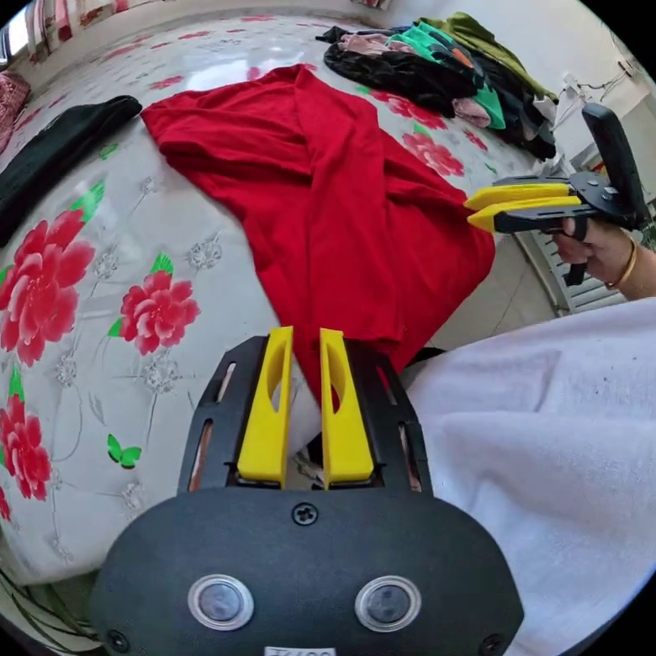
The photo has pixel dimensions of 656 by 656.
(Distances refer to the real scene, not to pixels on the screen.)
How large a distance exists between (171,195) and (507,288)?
202.6 centimetres

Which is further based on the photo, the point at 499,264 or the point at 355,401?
the point at 499,264

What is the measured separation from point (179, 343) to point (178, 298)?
42 millimetres

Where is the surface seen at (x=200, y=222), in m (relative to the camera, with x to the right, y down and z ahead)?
(-0.130, -0.110, 0.207)

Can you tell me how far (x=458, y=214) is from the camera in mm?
284

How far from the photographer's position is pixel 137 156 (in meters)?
0.20

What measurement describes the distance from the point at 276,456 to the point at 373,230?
0.24 m

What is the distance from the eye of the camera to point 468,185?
33.5cm

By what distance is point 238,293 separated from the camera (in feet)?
0.65

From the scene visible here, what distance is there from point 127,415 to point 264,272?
0.18 m

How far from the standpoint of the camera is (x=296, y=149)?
25.1 centimetres

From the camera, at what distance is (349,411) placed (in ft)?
0.26

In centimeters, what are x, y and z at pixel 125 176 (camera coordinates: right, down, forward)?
(-25.5, -19.7, 19.3)

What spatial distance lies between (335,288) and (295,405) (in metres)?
0.11

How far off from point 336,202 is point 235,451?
255 mm

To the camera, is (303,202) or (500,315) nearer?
(303,202)

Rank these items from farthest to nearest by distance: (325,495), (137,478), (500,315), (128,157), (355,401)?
(500,315)
(128,157)
(137,478)
(355,401)
(325,495)

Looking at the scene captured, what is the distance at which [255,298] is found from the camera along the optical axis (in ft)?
0.66

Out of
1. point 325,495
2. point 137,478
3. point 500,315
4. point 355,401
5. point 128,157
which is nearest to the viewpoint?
point 325,495

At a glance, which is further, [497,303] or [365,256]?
[497,303]

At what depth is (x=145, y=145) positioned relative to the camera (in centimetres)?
20.9

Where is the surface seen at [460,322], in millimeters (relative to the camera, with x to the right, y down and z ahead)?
(773, -33, 1260)

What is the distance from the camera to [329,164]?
0.808ft
